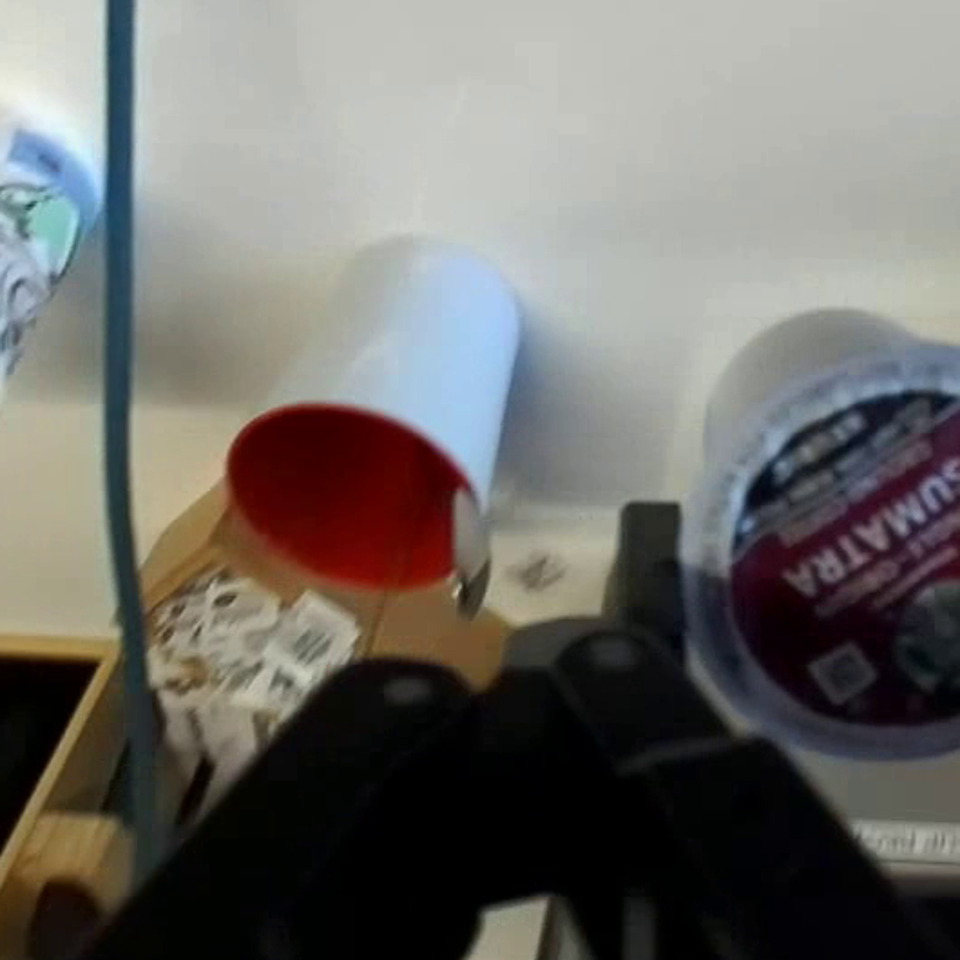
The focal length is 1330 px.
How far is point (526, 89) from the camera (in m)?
0.462
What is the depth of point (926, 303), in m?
0.502
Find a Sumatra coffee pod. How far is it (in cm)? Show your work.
Position in the image: (901, 526)
Opposite edges: (848, 755), (950, 346)
Span in the image = √((950 - 848)² + (755 - 346)²) = 422 px
True span ≈ 5.1 cm
Depth = focal length × true span / span in the image = 1330 × 5.1 / 422 = 16.1 cm
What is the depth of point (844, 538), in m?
0.156
